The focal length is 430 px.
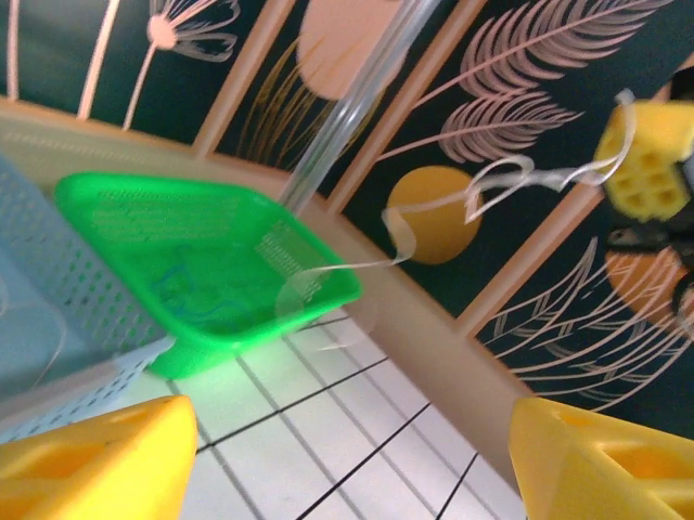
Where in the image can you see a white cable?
[575,172]

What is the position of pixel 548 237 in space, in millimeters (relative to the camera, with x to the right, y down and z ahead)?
(321, -39, 674)

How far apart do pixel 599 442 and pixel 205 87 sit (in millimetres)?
649

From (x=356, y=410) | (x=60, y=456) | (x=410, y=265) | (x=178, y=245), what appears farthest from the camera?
(x=410, y=265)

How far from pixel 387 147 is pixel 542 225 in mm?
313

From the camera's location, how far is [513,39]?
69.2 centimetres

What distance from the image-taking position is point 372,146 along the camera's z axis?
829mm

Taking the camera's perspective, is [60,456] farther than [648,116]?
No

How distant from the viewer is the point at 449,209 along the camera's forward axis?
0.754 meters

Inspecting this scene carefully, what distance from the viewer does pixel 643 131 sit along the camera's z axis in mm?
217

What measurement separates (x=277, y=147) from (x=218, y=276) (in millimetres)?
295

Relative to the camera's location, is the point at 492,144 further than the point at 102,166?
Yes

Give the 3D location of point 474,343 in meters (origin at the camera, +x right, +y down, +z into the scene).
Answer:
(0.221, 0.139, 0.732)

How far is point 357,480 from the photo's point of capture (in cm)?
46.9

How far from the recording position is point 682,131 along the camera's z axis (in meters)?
0.213

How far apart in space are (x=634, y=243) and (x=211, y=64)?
55.1 centimetres

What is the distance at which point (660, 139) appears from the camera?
0.214m

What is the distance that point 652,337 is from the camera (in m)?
0.606
